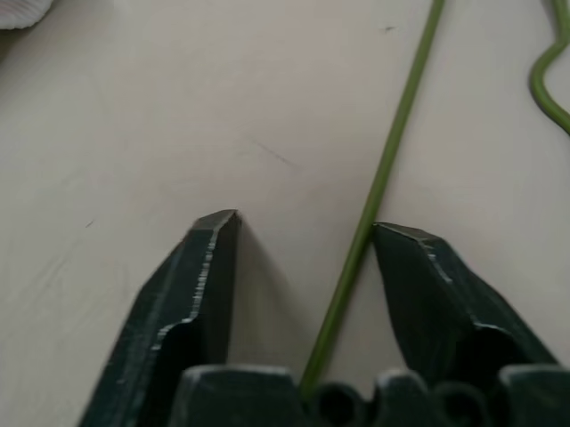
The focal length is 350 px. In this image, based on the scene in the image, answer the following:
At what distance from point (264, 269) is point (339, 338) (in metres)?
0.027

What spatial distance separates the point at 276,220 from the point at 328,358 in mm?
41

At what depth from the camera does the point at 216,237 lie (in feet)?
0.248

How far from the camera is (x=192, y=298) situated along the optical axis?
6.1cm

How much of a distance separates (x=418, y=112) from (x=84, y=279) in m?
0.117

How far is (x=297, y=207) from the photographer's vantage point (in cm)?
10.6

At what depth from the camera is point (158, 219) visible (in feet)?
0.360

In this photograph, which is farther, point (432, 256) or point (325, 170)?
point (325, 170)

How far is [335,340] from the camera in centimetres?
9.2

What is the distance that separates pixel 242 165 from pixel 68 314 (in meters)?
0.068

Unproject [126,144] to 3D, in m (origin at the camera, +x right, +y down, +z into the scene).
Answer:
(-0.053, -0.023, 0.120)

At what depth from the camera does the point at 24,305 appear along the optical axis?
0.101 m

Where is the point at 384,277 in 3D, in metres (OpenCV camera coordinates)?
(0.027, 0.017, 0.091)

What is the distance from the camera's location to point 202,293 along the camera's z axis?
0.062 meters

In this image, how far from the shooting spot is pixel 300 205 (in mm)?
107

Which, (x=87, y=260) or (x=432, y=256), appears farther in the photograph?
(x=87, y=260)
